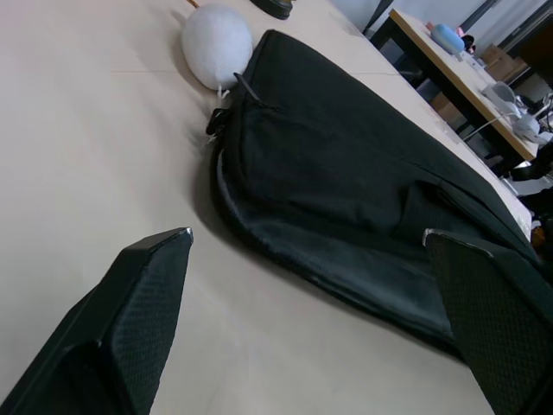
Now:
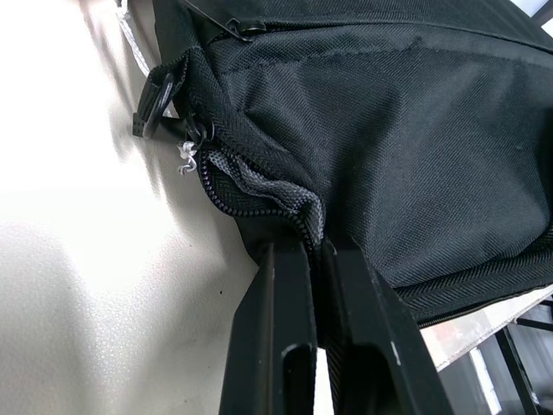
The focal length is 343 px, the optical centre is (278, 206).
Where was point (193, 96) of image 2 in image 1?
moved
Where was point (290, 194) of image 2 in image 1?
moved
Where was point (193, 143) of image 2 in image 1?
moved
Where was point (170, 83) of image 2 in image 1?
moved
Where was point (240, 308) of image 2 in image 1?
on the gripper
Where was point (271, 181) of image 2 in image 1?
moved
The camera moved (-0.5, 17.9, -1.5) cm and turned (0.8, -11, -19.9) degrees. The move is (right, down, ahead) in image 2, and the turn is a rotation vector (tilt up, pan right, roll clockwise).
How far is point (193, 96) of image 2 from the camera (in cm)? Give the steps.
Same point in image 1: it moved, so can't triangulate
Depth: about 9.1 cm
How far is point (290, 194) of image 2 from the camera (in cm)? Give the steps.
Same point in image 1: it moved, so can't triangulate
Depth: about 8.2 cm
